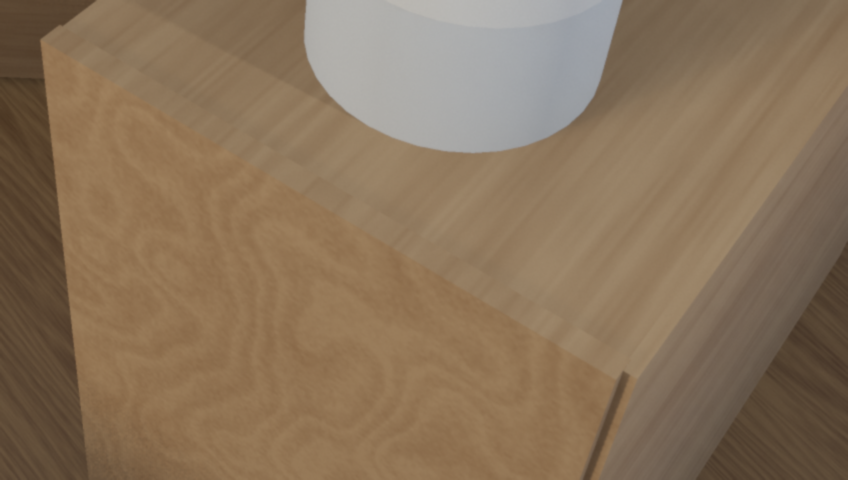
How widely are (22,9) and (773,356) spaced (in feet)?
1.314

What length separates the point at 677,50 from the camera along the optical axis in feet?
1.294

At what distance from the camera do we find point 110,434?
0.494 metres

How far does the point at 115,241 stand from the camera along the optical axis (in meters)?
0.412

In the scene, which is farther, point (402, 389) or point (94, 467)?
point (94, 467)

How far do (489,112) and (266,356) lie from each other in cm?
9.7

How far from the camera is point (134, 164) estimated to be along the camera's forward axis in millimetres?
382

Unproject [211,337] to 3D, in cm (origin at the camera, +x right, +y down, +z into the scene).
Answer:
(-5.8, 2.6, 41.5)

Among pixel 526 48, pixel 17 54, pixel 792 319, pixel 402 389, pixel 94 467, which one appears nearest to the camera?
pixel 526 48

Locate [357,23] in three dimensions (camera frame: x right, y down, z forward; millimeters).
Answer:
(-15, -49, 345)

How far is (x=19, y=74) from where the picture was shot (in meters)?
0.785

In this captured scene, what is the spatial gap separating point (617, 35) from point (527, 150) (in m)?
0.050

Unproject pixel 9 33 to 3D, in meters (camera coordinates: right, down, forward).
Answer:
(-0.207, -0.103, 0.763)

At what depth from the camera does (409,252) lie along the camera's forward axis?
0.341 meters

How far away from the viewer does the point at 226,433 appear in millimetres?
446

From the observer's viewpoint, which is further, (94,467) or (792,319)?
(792,319)

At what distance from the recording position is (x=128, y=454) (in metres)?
0.496

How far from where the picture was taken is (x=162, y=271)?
408 mm

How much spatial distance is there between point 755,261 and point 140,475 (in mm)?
214

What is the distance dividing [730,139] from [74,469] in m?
0.374

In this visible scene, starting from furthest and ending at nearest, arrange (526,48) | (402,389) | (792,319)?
(792,319) > (402,389) > (526,48)

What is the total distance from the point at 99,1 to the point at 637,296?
15.3 cm
